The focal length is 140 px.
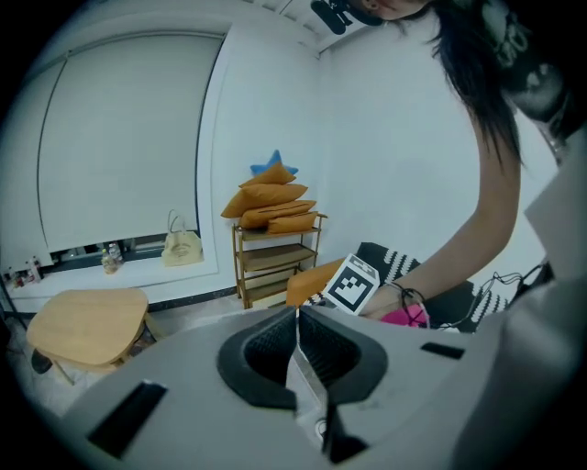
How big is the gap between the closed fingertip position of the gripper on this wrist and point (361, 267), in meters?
0.131

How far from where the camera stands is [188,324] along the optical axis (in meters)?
0.809

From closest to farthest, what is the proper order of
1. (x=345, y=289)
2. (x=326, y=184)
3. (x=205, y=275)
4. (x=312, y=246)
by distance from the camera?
(x=345, y=289), (x=205, y=275), (x=326, y=184), (x=312, y=246)

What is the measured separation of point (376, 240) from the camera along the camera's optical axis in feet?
3.068

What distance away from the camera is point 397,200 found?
30.77 inches

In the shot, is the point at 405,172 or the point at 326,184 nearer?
the point at 405,172

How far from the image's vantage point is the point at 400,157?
2.335 feet

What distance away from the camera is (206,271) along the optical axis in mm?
1001

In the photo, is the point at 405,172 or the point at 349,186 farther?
the point at 349,186

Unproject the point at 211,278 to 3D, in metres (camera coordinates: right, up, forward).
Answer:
(-0.712, -0.361, 1.042)

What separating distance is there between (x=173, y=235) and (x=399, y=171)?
5.443 ft

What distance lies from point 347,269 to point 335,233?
3.576 feet

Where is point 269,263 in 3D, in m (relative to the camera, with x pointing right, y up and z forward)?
(-0.190, -0.202, 0.984)

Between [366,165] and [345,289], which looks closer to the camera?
[345,289]

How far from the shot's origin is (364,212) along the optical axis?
3.258 ft

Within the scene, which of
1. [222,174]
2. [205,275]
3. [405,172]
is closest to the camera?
[405,172]

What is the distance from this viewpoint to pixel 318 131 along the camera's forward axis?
114.5 cm

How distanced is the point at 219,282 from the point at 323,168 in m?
1.426

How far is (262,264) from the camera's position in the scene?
955mm

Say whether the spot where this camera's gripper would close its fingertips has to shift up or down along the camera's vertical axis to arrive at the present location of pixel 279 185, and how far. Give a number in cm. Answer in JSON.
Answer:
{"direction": "up", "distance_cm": 37.4}

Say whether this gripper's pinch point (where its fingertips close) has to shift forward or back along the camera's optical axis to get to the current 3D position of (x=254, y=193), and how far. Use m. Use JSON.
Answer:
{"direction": "forward", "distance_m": 0.591}

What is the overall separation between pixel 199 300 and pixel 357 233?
4.832ft

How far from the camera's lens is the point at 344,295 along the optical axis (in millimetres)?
188

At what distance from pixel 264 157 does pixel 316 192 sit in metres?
0.591

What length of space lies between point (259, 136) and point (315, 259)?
3.749 ft

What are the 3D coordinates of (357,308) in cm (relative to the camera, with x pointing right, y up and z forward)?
(9.0, -10.6, 17.8)

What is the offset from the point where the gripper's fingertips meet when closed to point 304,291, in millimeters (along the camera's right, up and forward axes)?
(38, -233, 575)
